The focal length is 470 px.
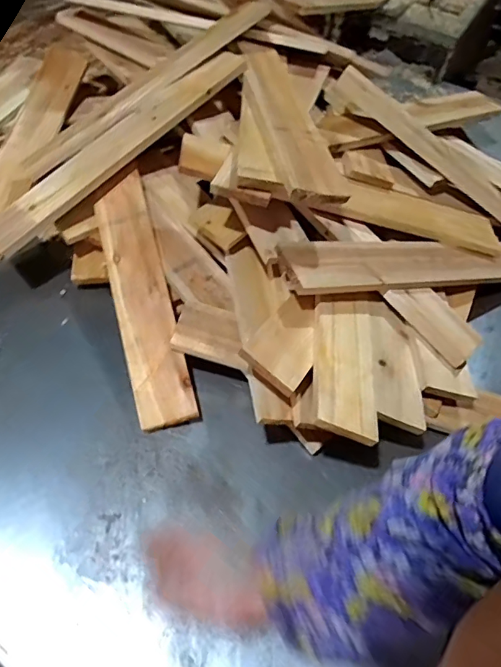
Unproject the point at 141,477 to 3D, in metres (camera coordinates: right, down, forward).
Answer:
(-0.140, 0.184, 0.603)

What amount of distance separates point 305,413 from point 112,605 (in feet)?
0.998

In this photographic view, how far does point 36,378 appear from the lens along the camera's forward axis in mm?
663

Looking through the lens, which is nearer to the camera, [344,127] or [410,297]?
[410,297]

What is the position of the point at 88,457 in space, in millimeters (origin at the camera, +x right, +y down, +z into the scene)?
(-210, 160, 606)

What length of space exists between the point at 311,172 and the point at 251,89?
231 mm

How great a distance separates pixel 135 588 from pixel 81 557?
74mm

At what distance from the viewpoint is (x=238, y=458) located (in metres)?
0.634

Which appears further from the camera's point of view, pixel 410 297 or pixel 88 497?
pixel 410 297

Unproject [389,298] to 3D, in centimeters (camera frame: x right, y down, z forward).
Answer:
(19.8, -5.0, 68.7)

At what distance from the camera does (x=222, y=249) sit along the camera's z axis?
72.0cm

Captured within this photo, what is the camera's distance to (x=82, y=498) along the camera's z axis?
22.79 inches

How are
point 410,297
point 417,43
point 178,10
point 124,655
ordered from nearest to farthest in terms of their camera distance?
point 124,655
point 410,297
point 178,10
point 417,43

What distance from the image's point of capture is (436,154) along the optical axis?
0.839m

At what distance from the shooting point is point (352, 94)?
0.813 m

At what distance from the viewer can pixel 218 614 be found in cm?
52.8

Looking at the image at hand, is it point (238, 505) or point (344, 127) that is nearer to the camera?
point (238, 505)

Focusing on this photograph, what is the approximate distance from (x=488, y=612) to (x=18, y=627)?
475mm

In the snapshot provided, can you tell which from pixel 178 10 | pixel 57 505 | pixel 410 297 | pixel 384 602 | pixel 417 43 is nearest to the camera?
pixel 384 602

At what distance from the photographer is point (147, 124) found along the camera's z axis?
72.8cm

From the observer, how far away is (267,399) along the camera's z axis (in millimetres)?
592

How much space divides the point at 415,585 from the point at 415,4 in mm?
1422

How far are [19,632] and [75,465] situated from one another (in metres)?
0.182
